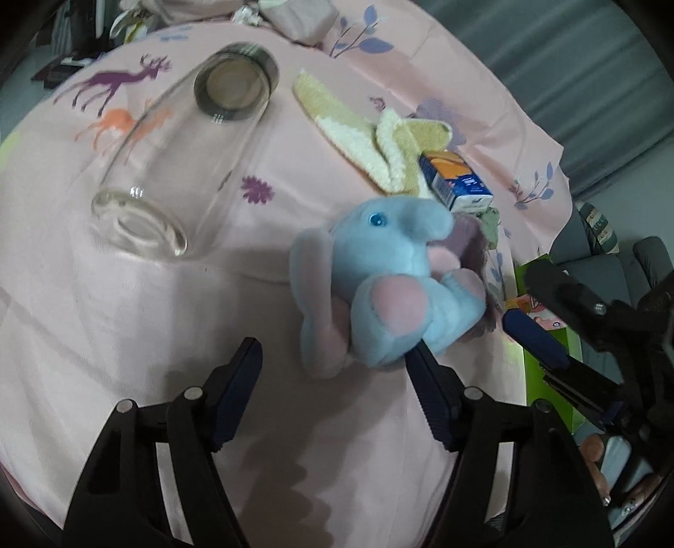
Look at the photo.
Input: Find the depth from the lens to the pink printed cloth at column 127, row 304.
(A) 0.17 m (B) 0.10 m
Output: B
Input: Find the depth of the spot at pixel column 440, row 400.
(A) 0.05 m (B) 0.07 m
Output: B
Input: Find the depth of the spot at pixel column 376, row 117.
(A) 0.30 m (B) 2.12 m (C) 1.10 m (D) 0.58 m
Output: A
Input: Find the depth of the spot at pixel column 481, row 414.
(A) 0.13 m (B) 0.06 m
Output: B
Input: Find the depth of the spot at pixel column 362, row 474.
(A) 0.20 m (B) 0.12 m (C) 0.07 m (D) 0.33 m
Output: B
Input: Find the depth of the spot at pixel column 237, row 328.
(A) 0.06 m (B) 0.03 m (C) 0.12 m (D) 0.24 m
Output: C
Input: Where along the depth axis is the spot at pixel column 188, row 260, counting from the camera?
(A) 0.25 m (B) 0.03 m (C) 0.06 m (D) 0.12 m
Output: D
